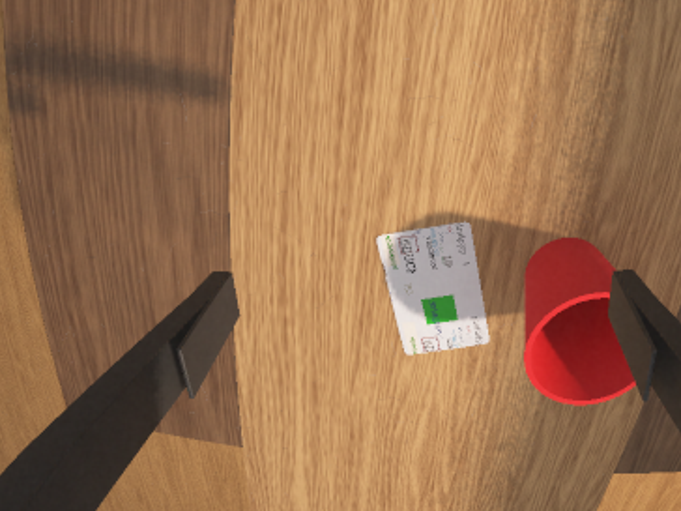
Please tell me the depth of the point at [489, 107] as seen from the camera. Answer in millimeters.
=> 310
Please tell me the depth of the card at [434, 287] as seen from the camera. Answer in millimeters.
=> 365
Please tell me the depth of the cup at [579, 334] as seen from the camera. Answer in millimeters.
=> 338
